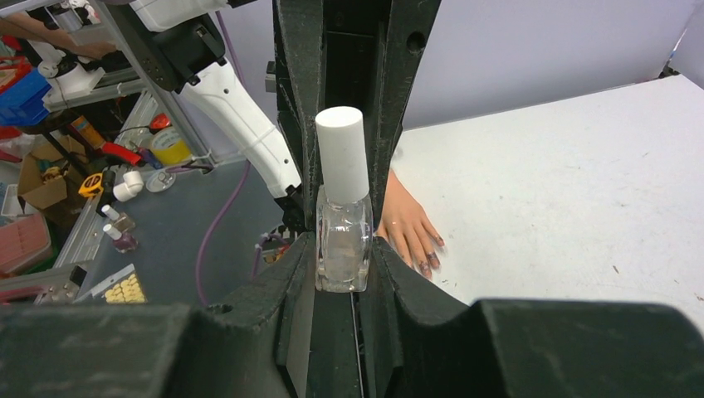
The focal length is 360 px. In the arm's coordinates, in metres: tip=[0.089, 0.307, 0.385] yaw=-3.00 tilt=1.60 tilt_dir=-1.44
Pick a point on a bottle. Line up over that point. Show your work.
Bottle: at (343, 209)
Spot straight below the gripper: (342, 242)
Offset right in the image ~ 0.004 m
Offset up in the image ~ 0.001 m
Image right, in the arm's axes = (cos(yaw), sin(yaw)) = (cos(-3.00), sin(-3.00)) = (-0.990, -0.141)
Image up, in the arm's axes = (-sin(yaw), cos(yaw)) = (0.141, -0.990)
Move = offset right * image right + offset up * image up = 0.004 * (-0.990, -0.141) + 0.001 * (0.141, -0.990) = (-0.004, -0.002) m
New position = tip + move = (0.089, 0.307) + (-0.004, -0.002) = (0.085, 0.305) m
Distance to move = sqrt((-0.004)**2 + (-0.002)**2) = 0.004 m
Lined up before moving (within 0.02 m)? 0.004 < 0.02, so yes
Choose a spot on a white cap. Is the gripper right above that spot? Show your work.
White cap: at (340, 119)
Spot straight below the gripper: (342, 242)
Offset right in the image ~ 0.010 m
Offset up in the image ~ 0.018 m
Image right, in the arm's axes = (cos(yaw), sin(yaw)) = (cos(-3.00), sin(-3.00)) = (-0.990, -0.141)
Image up, in the arm's axes = (-sin(yaw), cos(yaw)) = (0.141, -0.990)
Move = offset right * image right + offset up * image up = 0.010 * (-0.990, -0.141) + 0.018 * (0.141, -0.990) = (-0.007, -0.019) m
New position = tip + move = (0.089, 0.307) + (-0.007, -0.019) = (0.082, 0.288) m
Distance to move = sqrt((-0.007)**2 + (-0.019)**2) = 0.02025 m
Lined up (within 0.02 m)? 0.02025 >= 0.02, so no
